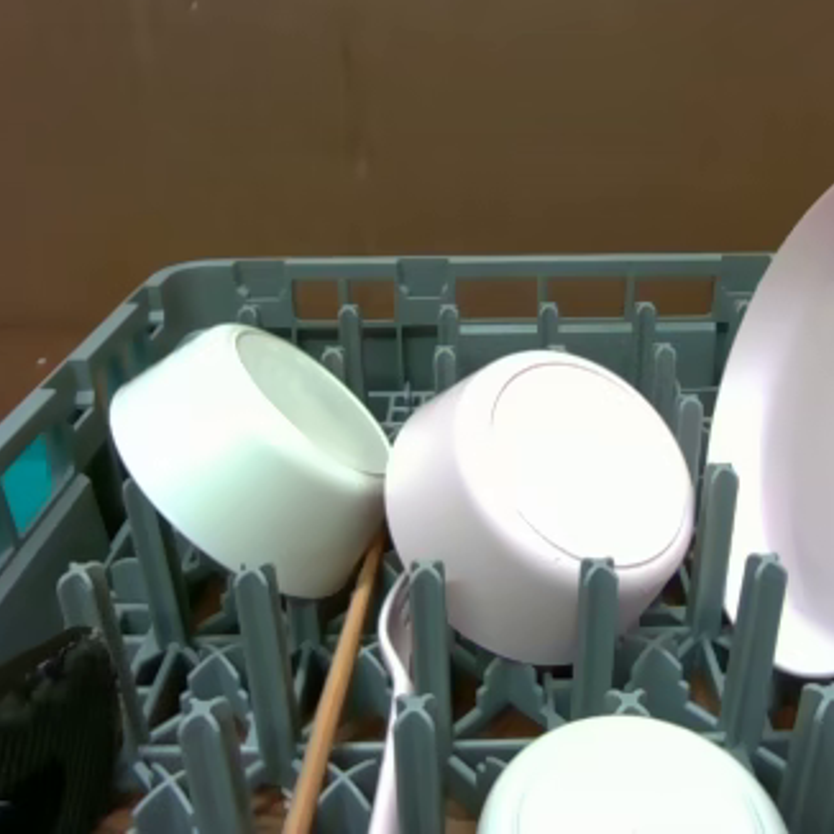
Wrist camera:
Question: quick check: the small white cup @ [246, 436] left or right of the tool tip
A) left
B) right
Answer: A) left

Question: Tell me the along-axis distance from the gripper's tips to the small white cup @ [246, 436].
A) 17.8 cm
B) 3.8 cm
C) 1.8 cm
D) 8.2 cm
Answer: A) 17.8 cm

